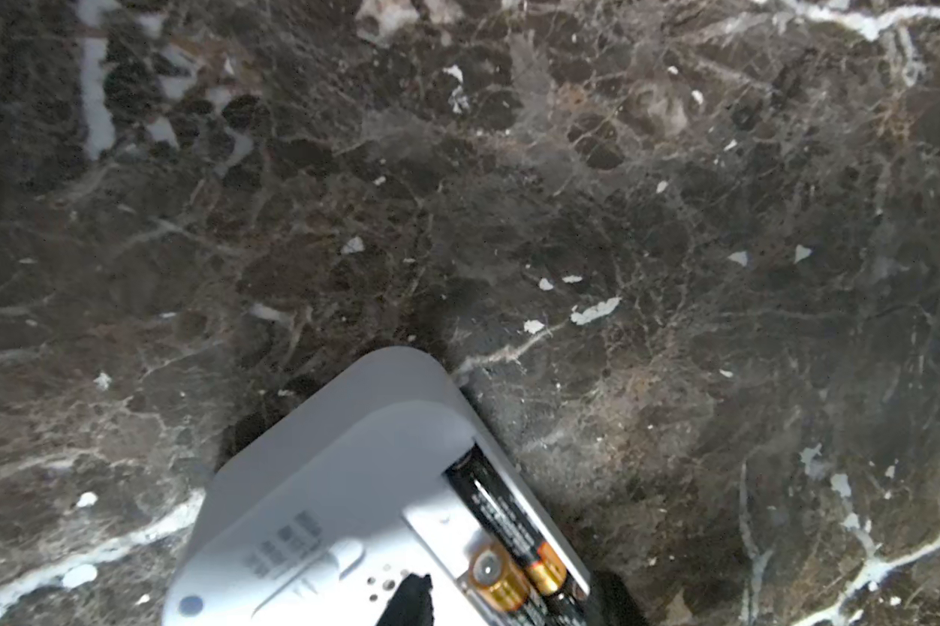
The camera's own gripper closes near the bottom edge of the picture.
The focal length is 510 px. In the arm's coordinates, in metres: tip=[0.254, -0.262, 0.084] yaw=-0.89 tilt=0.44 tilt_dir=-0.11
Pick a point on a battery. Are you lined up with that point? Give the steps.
Battery: at (477, 482)
Where the gripper would land: (472, 529)
Error right in the picture ≈ 0.002 m
Error up in the picture ≈ 0.010 m
Picture right, in the arm's axes = (cos(yaw), sin(yaw)) = (cos(-0.89), sin(-0.89)) = (0.629, -0.777)
Picture up, in the arm's axes = (-sin(yaw), cos(yaw)) = (0.777, 0.629)
Move = error right × picture right + error up × picture up = 0.002 × (0.629, -0.777) + 0.010 × (0.777, 0.629) = (0.009, 0.005) m
Goal = tip + move = (0.254, -0.262) + (0.009, 0.005) = (0.263, -0.257) m
Length of the move = √(0.009² + 0.005²) = 0.010 m
Lined up (within 0.02 m)? 0.010 < 0.02, so yes
